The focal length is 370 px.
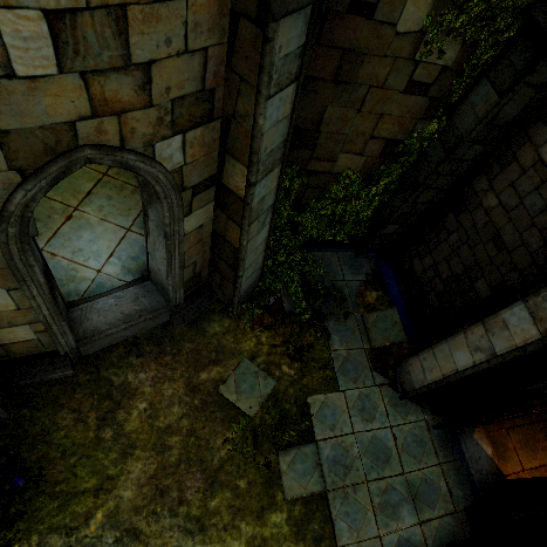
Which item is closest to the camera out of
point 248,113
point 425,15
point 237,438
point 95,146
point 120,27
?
point 120,27

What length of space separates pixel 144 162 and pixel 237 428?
470cm

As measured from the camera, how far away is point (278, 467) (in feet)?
20.8

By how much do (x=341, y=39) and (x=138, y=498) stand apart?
24.2 feet

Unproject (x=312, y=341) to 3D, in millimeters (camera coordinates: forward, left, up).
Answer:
(7566, -798, -1395)

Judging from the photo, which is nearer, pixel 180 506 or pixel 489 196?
pixel 180 506

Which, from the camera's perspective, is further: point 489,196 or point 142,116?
point 489,196

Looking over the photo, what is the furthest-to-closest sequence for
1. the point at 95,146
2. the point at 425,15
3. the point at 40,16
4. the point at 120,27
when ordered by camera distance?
the point at 425,15, the point at 95,146, the point at 120,27, the point at 40,16

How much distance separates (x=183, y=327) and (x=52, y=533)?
11.7ft

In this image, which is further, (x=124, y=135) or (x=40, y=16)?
(x=124, y=135)

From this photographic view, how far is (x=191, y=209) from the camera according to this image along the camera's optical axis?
5.39 m

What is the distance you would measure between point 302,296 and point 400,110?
3.91 metres

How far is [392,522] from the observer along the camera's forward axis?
6.16 metres

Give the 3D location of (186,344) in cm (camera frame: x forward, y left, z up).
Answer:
(720, 164, -137)

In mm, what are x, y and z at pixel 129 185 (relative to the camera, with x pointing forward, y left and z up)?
(8556, 3182, 1935)

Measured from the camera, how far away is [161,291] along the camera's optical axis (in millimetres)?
6995

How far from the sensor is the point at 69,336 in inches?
233

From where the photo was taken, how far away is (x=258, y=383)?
677cm

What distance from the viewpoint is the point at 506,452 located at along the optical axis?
7.23m

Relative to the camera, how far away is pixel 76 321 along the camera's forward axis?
21.3ft

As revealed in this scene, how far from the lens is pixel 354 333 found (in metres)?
7.86

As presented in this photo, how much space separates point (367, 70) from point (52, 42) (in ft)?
14.6

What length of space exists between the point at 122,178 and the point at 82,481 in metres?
6.02
